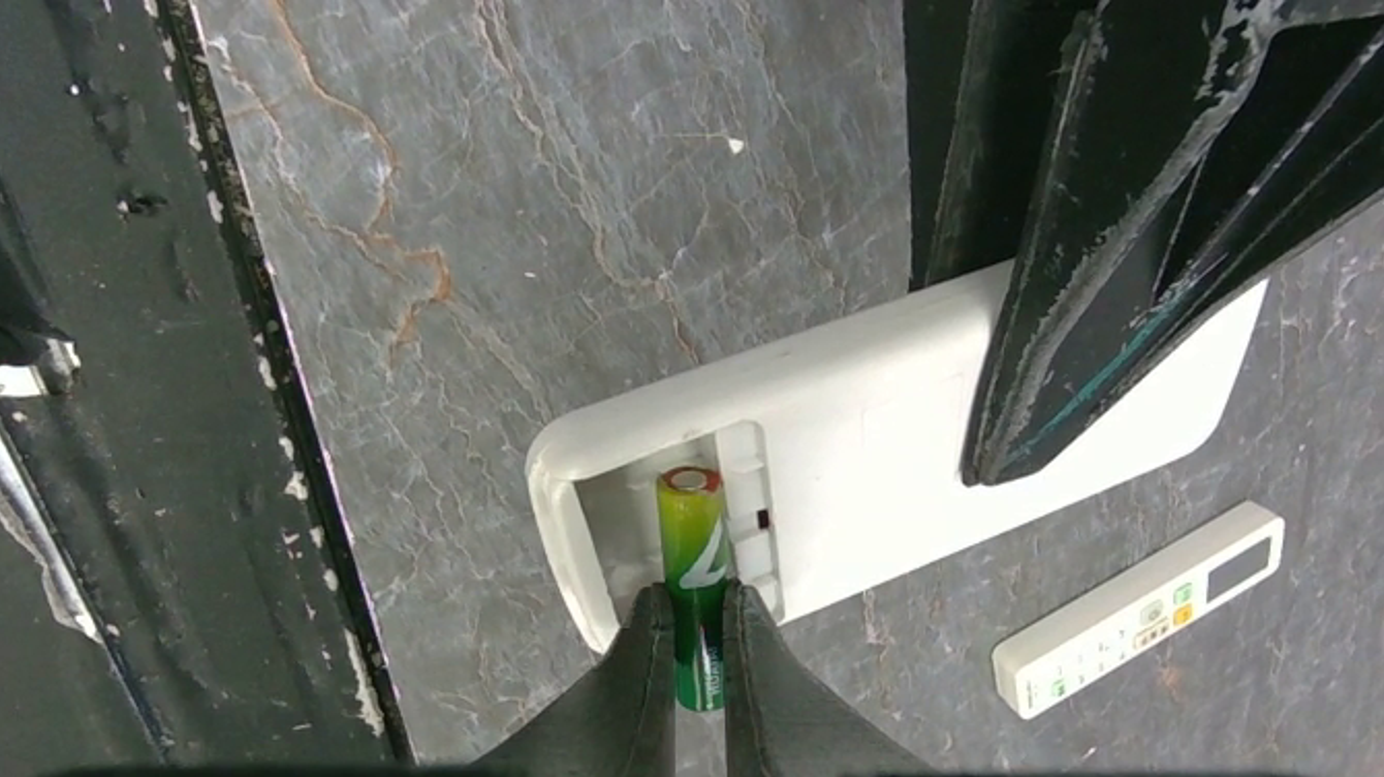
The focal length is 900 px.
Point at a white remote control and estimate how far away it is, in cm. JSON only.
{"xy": [1077, 645], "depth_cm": 38.9}
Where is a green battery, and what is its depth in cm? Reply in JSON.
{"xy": [686, 486], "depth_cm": 12.9}
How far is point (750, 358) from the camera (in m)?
0.133
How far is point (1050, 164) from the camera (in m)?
0.115
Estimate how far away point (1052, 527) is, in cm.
37.4
